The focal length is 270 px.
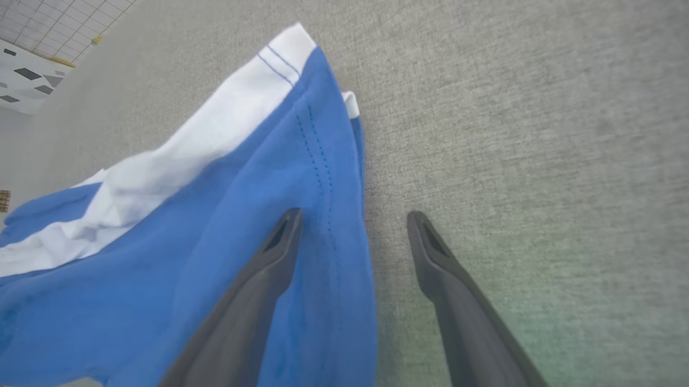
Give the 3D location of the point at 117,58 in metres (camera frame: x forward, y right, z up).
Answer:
(0.262, -0.232, 0.136)

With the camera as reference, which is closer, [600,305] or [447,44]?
[600,305]

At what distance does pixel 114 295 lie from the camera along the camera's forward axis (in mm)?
155

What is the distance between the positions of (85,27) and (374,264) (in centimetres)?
123.3

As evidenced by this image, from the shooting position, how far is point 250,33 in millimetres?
162

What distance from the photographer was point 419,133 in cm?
10.4

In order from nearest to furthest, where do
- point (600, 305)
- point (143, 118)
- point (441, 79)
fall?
1. point (600, 305)
2. point (441, 79)
3. point (143, 118)

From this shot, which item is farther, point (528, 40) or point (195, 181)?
point (195, 181)

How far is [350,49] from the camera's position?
0.411ft

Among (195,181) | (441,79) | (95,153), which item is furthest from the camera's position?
(95,153)

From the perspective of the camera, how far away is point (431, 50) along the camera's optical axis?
107 mm

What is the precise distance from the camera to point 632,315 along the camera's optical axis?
2.77 inches

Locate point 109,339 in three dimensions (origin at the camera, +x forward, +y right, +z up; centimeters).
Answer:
(15.1, -13.9, -8.8)

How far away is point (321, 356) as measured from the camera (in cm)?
10.2

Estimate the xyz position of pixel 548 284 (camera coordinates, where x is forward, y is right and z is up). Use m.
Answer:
(0.080, 0.063, -0.029)

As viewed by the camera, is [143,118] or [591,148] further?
[143,118]

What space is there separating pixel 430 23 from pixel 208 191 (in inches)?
5.13

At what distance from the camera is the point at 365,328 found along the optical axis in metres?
0.096

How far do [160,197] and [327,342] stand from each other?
115 mm

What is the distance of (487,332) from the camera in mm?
59

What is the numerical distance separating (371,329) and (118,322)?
0.157 metres

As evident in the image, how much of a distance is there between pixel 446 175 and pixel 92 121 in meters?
0.331

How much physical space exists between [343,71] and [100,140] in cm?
24.4
